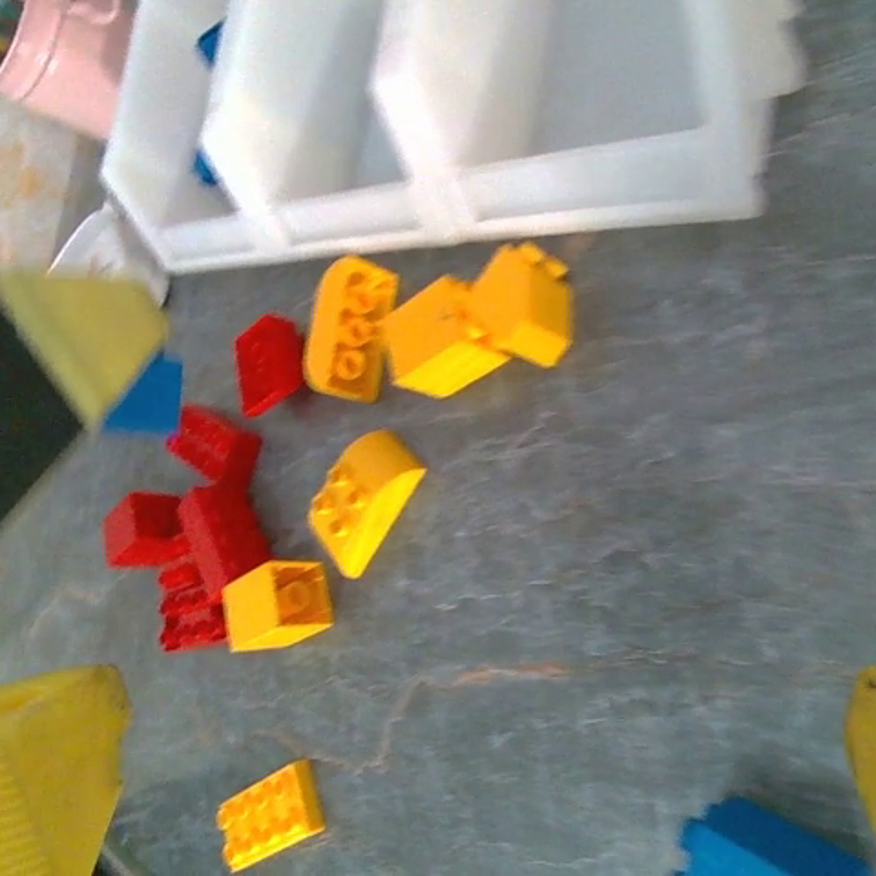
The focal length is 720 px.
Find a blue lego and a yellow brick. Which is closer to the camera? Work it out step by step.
Blue lego: pixel (740, 838), depth ≈ 19.1 cm
Yellow brick: pixel (375, 475), depth ≈ 31.4 cm
Depths: 19.1 < 31.4
Closer: blue lego
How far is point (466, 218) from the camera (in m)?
0.28
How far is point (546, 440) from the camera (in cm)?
28.2
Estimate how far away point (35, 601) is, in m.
0.56
